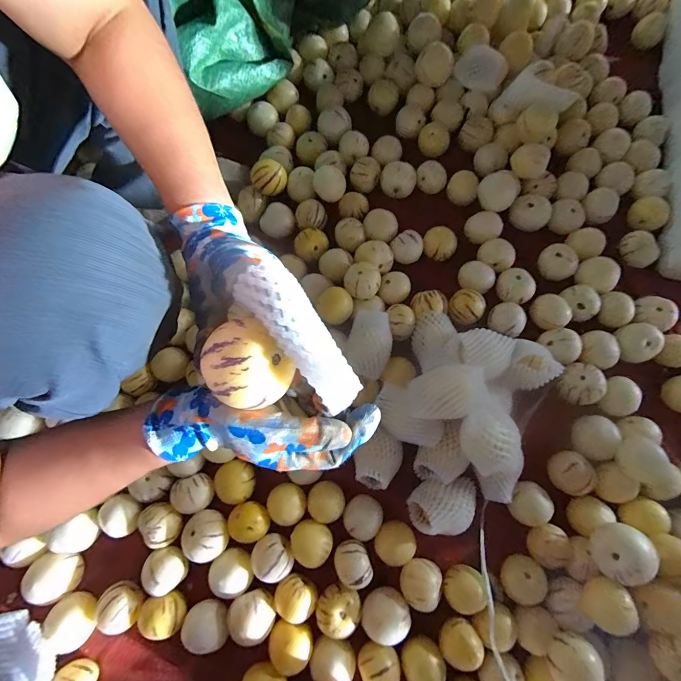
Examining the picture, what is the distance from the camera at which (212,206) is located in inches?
11.11

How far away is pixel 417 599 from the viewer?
1.431ft

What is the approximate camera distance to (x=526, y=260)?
0.642 metres

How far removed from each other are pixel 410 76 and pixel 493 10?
0.181 m

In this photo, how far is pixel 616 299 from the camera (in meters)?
0.546

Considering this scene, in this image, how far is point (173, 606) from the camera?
0.450 meters

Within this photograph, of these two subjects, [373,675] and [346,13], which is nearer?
[373,675]

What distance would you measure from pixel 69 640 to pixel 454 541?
503 mm

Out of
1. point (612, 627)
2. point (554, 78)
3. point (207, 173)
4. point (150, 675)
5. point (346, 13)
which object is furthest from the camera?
point (346, 13)

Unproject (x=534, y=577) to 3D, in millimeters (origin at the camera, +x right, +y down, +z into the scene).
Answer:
(243, 298, 449)

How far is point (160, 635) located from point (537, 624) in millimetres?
468

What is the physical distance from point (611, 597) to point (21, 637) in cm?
69.0

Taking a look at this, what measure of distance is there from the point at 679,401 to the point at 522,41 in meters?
0.662

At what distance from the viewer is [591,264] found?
1.846 feet

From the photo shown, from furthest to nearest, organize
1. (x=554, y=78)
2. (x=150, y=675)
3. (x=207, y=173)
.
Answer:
(x=554, y=78) → (x=150, y=675) → (x=207, y=173)

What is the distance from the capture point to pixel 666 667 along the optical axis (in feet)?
1.323

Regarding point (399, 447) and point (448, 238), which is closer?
point (399, 447)

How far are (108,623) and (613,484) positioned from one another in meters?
0.667

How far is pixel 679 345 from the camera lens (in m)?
0.531

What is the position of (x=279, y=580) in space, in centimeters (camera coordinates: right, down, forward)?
(-7.7, 30.3, 45.0)

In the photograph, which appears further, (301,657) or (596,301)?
(596,301)

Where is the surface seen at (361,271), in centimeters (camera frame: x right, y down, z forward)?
(3.1, -10.3, 52.8)

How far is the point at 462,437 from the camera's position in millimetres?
439
